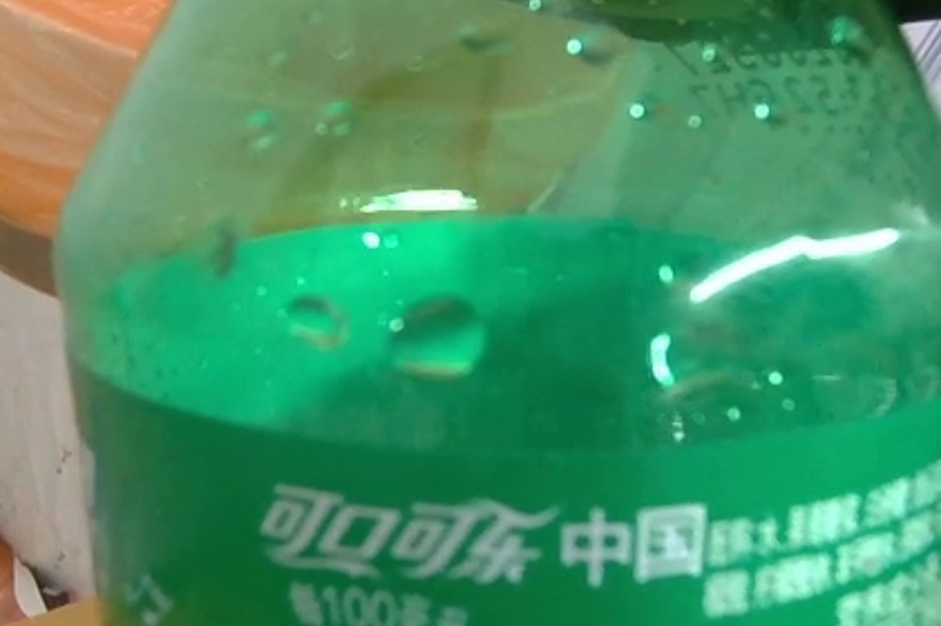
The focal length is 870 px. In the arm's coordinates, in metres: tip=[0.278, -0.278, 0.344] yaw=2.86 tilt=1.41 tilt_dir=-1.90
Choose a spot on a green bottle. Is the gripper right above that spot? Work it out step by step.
Green bottle: pixel (535, 484)
Spot straight below the gripper: (510, 594)
Error right in the image ≈ -0.014 m (measured parallel to the ground, though from here the point appears right of the landing spot)
Error up in the image ≈ -0.027 m (measured parallel to the ground, though from here the point appears above the landing spot)
Image right, in the arm's axes = (cos(yaw), sin(yaw)) = (cos(2.86), sin(2.86)) = (-0.961, 0.278)
Image up, in the arm's axes = (-sin(yaw), cos(yaw)) = (-0.278, -0.961)
Move = error right · image right + error up · image up = -0.014 · (-0.961, 0.278) + (-0.027) · (-0.278, -0.961) = (0.021, 0.022) m
Target = tip + move = (0.278, -0.278) + (0.021, 0.022) = (0.299, -0.256) m
Length of the move = √(0.021² + 0.022²) = 0.030 m
Lined up (within 0.02 m)? 0.030 ≥ 0.02, so no
